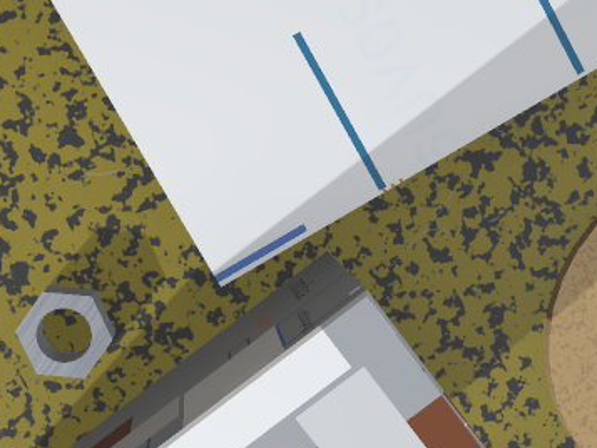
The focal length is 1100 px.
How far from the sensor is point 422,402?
0.203 metres

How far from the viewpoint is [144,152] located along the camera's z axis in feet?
0.788

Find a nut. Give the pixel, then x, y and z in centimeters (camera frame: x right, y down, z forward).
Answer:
(56, 358), at (-5.6, 3.1, 24.9)

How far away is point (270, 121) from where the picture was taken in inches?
9.54

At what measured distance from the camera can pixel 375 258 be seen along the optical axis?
0.262 metres

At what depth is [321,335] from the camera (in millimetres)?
200

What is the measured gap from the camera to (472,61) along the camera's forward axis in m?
0.245
